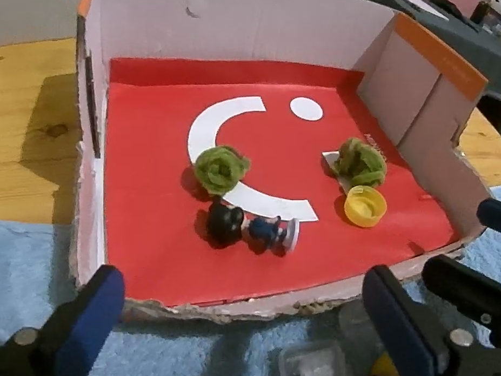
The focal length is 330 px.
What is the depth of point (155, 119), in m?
0.25
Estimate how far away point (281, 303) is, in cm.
14.2
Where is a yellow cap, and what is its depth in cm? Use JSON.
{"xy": [363, 205], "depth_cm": 22.3}
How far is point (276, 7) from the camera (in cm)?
25.3
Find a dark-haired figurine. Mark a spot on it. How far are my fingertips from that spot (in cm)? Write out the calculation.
Where the fingertips would meet: pixel (241, 266), depth ~ 13.1 cm
Dark-haired figurine: pixel (225, 222), depth ~ 17.5 cm
Ahead = object depth - fingertip depth = 17.5 - 13.1 = 4.4 cm
Right of the fingertips ~ -0.9 cm
Down from the fingertips ~ -1.2 cm
Distance = sqrt(ahead**2 + right**2 + down**2) = sqrt(4.4**2 + (-0.9)**2 + (-1.2)**2) = 4.6 cm
